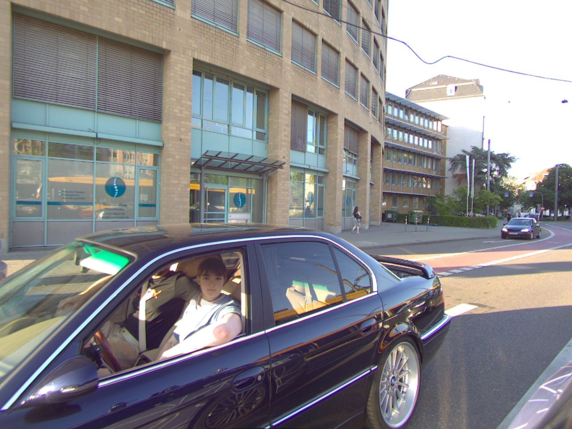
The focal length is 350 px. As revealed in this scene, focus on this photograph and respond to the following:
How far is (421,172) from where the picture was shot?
180ft

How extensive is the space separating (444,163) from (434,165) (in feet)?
9.51

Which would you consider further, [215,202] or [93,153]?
[215,202]

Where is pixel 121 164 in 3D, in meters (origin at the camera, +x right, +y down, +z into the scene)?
(-5.81, -1.72, 12.23)

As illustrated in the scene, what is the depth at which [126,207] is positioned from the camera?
1240cm

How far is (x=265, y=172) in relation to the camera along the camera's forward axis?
1608cm

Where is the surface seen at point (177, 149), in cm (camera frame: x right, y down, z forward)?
(-398, -228, 1278)

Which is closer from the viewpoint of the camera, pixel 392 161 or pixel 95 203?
pixel 95 203

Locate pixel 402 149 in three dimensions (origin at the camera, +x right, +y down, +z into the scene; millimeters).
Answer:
(16525, -8922, 51570)

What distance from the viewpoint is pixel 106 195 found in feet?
39.1

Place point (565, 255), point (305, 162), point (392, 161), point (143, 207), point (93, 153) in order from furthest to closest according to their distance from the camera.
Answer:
point (392, 161), point (305, 162), point (565, 255), point (143, 207), point (93, 153)

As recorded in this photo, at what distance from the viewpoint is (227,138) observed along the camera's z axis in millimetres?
15224

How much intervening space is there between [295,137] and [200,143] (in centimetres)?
593

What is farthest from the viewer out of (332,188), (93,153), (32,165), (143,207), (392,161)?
(392,161)

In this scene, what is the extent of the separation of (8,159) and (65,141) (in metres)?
1.82

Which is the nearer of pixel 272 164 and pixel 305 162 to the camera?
pixel 272 164

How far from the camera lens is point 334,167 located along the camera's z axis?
68.9 ft

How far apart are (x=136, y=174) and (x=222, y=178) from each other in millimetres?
4011

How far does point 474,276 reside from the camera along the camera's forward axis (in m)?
8.64

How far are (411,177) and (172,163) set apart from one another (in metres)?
47.4

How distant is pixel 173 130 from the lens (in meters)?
12.6

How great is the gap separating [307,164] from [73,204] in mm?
11473

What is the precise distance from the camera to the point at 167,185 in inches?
496
